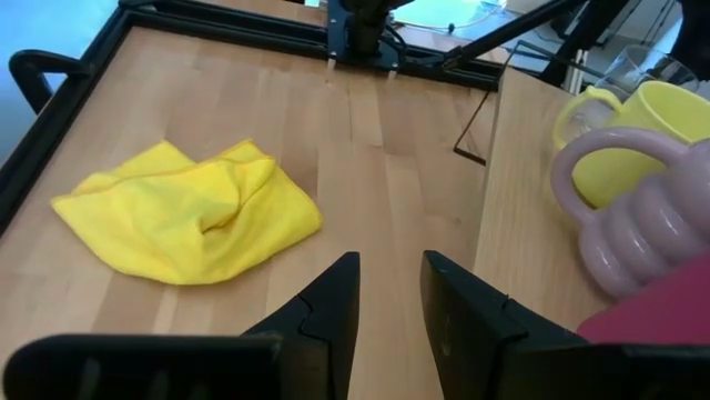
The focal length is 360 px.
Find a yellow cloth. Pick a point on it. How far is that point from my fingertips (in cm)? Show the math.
Where the fingertips would meet: at (391, 266), depth ≈ 11.0 cm
Yellow cloth: at (181, 221), depth ≈ 32.3 cm
Ahead = object depth - fingertip depth = 32.3 - 11.0 = 21.3 cm
Right of the fingertips ≈ -17.0 cm
Down from the fingertips ≈ -0.3 cm
Distance = sqrt(ahead^2 + right^2 + down^2) = sqrt(21.3^2 + (-17.0)^2 + (-0.3)^2) = 27.3 cm
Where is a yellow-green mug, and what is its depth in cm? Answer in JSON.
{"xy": [610, 168], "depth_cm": 28.0}
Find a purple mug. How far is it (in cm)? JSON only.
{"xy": [641, 235], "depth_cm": 22.9}
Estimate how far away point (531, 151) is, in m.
0.35
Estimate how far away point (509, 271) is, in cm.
25.7
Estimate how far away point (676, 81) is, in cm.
37.8
